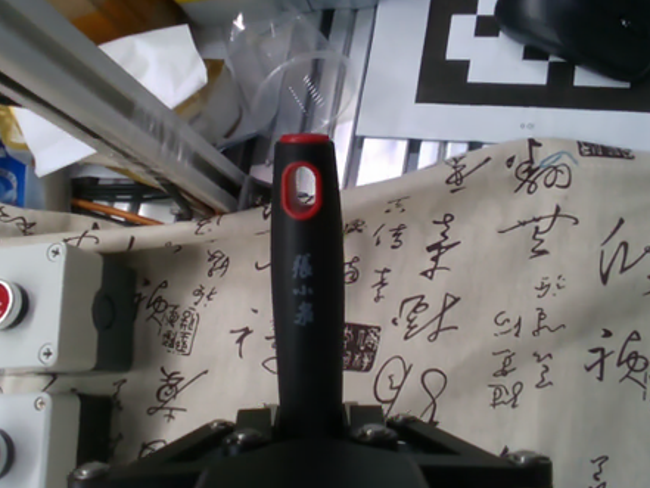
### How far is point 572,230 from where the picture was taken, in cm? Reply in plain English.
Point 572,230 lies at roughly 40.7 centimetres from the camera.

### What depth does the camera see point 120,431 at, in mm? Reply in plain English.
Along the camera's viewing axis, point 120,431 is 454 millimetres out.

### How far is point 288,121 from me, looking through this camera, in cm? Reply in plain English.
Along the camera's viewing axis, point 288,121 is 47.9 centimetres out.

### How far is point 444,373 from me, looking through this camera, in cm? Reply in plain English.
The z-distance from the camera to point 444,373 is 39.7 centimetres.

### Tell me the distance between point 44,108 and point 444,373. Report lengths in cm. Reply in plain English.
The real-world distance between point 44,108 and point 444,373 is approximately 26.0 centimetres.

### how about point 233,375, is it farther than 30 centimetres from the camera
Yes

